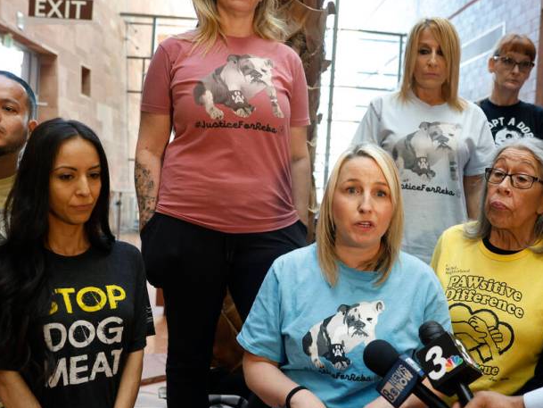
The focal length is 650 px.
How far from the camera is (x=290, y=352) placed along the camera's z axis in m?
1.73

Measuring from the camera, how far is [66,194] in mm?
1873

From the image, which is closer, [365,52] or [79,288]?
[79,288]

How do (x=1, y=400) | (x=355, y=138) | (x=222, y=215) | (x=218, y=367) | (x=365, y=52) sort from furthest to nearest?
(x=365, y=52) → (x=218, y=367) → (x=355, y=138) → (x=222, y=215) → (x=1, y=400)

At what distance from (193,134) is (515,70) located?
5.77 ft

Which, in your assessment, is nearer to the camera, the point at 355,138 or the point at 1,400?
the point at 1,400

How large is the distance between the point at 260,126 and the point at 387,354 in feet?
3.36

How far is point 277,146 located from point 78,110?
12.0 m

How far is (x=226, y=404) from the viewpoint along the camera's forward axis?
3.19 metres

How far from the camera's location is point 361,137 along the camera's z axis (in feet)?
8.63

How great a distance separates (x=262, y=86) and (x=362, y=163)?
62cm

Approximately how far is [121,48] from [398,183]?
50.8 ft

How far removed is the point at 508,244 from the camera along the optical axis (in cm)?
201

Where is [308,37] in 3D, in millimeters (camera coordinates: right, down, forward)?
(181, -820, 3222)

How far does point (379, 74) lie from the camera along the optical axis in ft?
51.9

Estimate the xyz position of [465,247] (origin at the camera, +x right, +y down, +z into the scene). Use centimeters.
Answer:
(62, 14, 206)

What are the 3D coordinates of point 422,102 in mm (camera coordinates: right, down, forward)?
(622, -419, 2669)

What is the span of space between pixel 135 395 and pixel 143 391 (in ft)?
8.11

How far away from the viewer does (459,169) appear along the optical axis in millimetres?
2568

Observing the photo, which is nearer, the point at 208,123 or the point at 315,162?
the point at 208,123

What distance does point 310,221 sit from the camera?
346cm

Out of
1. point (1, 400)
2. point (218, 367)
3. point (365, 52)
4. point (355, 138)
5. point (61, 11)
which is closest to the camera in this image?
point (1, 400)

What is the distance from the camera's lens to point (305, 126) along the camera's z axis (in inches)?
97.8
